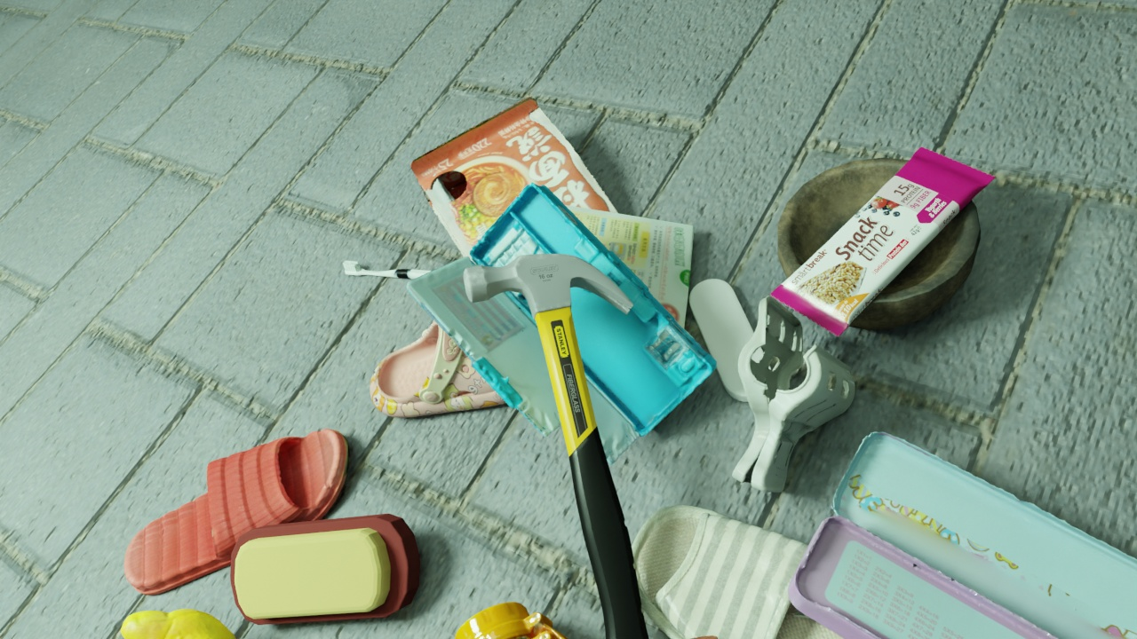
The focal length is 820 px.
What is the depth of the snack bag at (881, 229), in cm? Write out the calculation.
Opposite edges: (955, 160), (806, 317)
True span across the view ≈ 17.7 cm
Span in pixels = √((955 - 806)² + (317 - 160)²) = 216 px
Depth = focal length × true span / span in pixels = 820 × 17.7 / 216 = 67.2 cm
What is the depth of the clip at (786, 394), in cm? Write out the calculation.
Opposite edges: (770, 296), (770, 492)
True span across the view ≈ 15.2 cm
Span in pixels = 492 - 296 = 196 px
Depth = focal length × true span / span in pixels = 820 × 15.2 / 196 = 63.6 cm
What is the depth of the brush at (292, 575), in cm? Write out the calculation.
Opposite edges: (231, 579), (419, 562)
True span across the view ≈ 16.2 cm
Span in pixels = √((419 - 231)² + (579 - 562)²) = 189 px
Depth = focal length × true span / span in pixels = 820 × 16.2 / 189 = 70.3 cm
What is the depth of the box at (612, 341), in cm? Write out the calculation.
Opposite edges: (481, 238), (655, 427)
True span across the view ≈ 22.2 cm
Span in pixels = √((655 - 481)² + (427 - 238)²) = 257 px
Depth = focal length × true span / span in pixels = 820 × 22.2 / 257 = 70.8 cm
